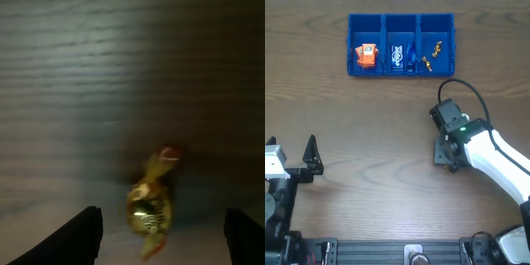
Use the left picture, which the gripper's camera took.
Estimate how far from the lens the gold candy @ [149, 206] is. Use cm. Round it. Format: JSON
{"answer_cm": 10}

